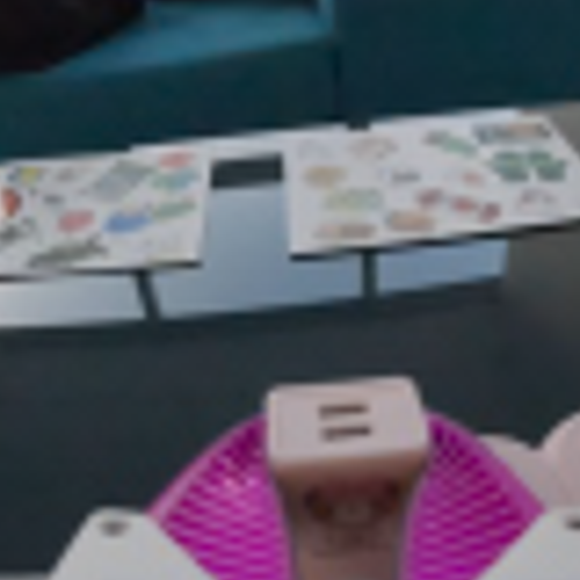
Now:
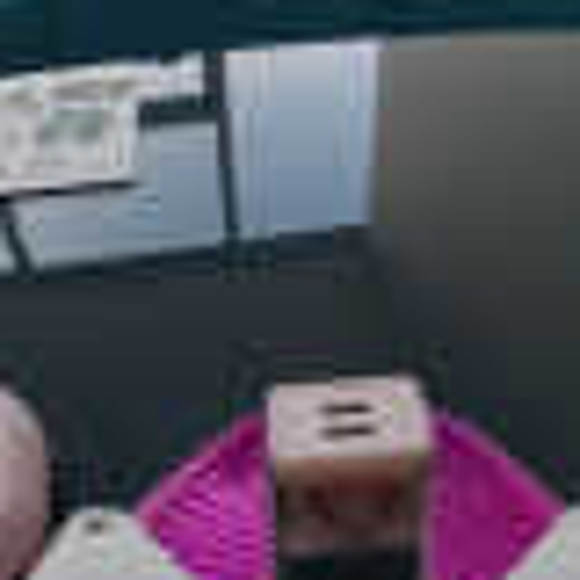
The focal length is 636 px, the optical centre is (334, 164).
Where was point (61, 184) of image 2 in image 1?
[562, 220]
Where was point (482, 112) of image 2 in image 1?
out of view
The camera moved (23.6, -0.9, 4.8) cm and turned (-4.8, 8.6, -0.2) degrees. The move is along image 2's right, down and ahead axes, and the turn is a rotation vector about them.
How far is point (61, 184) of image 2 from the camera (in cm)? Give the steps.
In image 1: (562, 220)
Lens distortion: too large to triangulate
Depth ~ 33.7 cm
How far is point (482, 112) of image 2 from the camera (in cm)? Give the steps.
In image 1: out of view, so can't triangulate
Depth ~ 42.0 cm
